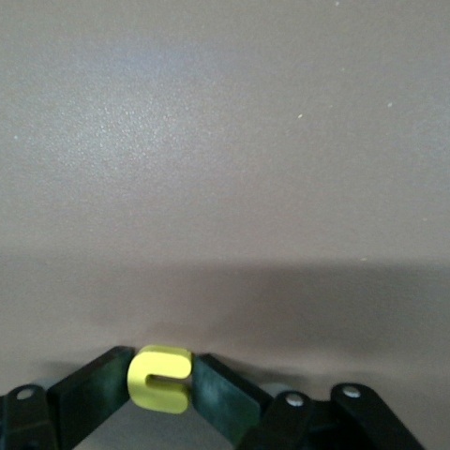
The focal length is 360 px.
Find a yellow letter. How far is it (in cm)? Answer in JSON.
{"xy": [165, 361], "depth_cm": 13.5}
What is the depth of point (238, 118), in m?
0.14
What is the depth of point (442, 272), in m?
0.13
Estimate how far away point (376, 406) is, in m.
0.10
